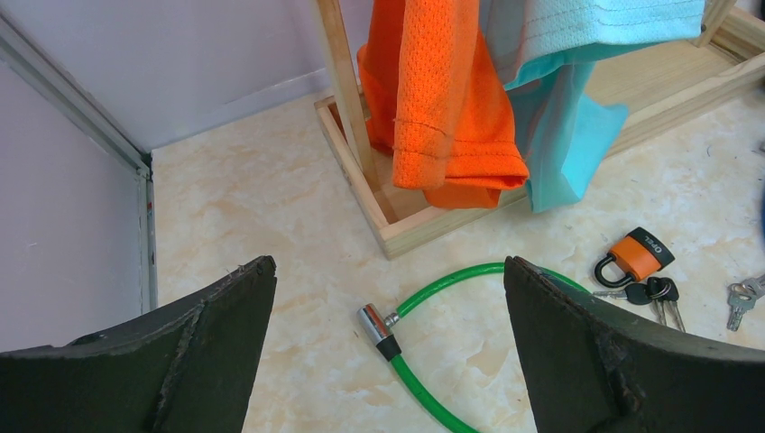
The orange OPEL padlock — real length? Tell me briefly.

The estimate for the length of the orange OPEL padlock is 7.0 cm.

What's the camera depth reading for the key seen at <741, 297>? Tell me briefly.

The key seen at <741, 297> has a depth from the camera of 37.5 cm.

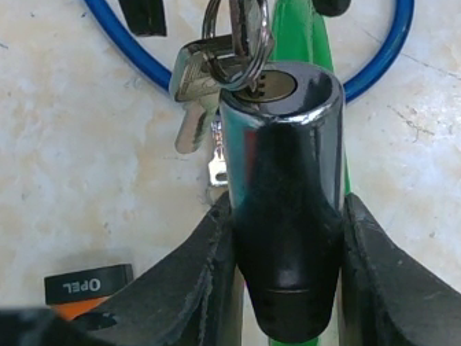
What's the camera depth reading for the cylinder seen at <280, 120>? Tell me briefly.

The cylinder seen at <280, 120> has a depth from the camera of 9.2 cm.

